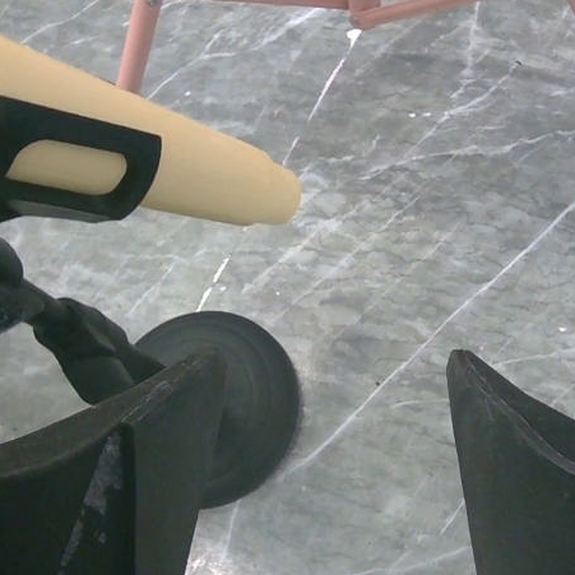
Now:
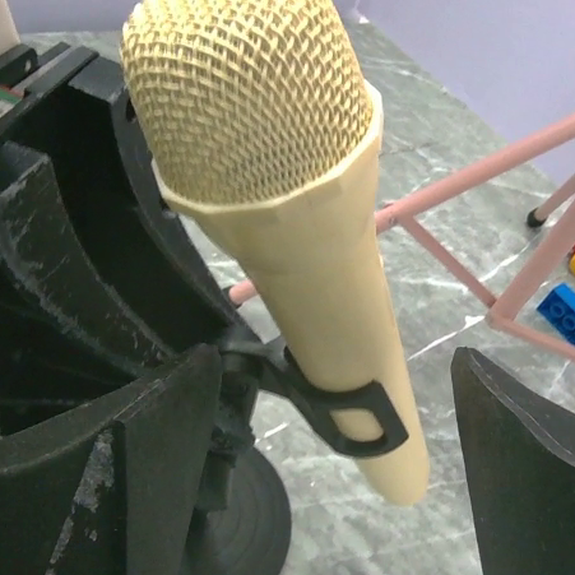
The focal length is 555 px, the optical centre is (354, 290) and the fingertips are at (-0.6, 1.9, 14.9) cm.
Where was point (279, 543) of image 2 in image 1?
[279, 372]
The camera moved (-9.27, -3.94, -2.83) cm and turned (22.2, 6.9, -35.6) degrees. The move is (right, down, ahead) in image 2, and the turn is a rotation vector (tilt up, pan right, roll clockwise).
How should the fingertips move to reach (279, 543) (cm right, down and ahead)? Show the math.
In image 1: (279, 372)
Lens distortion: small
Without the rotation = (279, 372) rotated by (-22.2, -6.9, 35.6) degrees = (88, 513)
Disparity in x = 88 - 279 = -191 px
Pixels from centre = 88 - 354 = -266 px
Depth = (focal length * move right - pixels from centre * move ahead) / disparity = (555 * (-9.27) - (-266) * (-2.83)) / (-191) = (-5144.85 - 752.78) / (-191) = -5897.63 / (-191) = 30.9 cm
Right of the camera = (x - centre x) * depth / focal length = (279 - 354) * 30.9 / 555 = -4.2 cm
Down from the camera = (y - centre y) * depth / focal length = (543 - 290) * 30.9 / 555 = 14.1 cm
Offset = (right, down, depth) - fingertips = (-4.2, 14.1, 30.9) - (-0.6, 1.9, 14.9) = (-3.6, 12.2, 16.0) cm
Between the fingers? no
